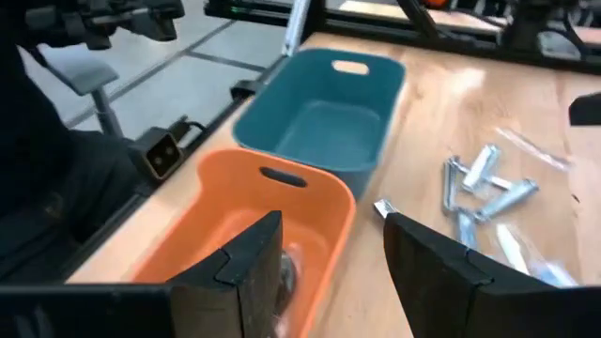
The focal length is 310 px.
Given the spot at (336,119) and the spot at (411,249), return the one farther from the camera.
Of the spot at (336,119) and the spot at (411,249), the more remote from the camera is the spot at (336,119).

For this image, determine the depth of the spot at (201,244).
Seen from the camera, the spot at (201,244) lies at a depth of 28.9 cm.

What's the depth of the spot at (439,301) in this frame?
The spot at (439,301) sits 6.8 cm from the camera.

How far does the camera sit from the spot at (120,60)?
The spot at (120,60) appears at a camera distance of 238.8 cm.

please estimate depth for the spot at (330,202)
The spot at (330,202) is at a depth of 25.9 cm.

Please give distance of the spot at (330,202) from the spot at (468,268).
The actual distance between the spot at (330,202) and the spot at (468,268) is close to 19.6 cm.

